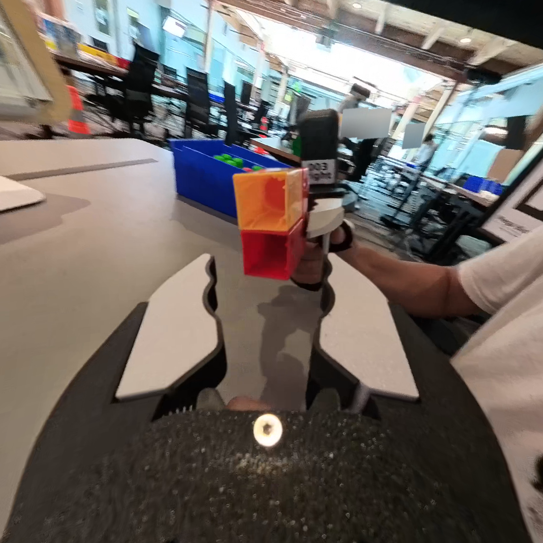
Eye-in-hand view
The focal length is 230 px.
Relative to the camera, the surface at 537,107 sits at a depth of 372.0 cm.
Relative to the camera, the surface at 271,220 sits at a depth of 13.6 cm.
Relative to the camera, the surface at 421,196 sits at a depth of 347.1 cm.
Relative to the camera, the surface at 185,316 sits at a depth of 8.3 cm.
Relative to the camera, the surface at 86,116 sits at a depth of 314.7 cm.
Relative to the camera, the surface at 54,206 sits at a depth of 33.9 cm.
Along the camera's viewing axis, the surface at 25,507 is 4.2 cm out.
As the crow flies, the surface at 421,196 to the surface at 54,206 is 420.8 cm.
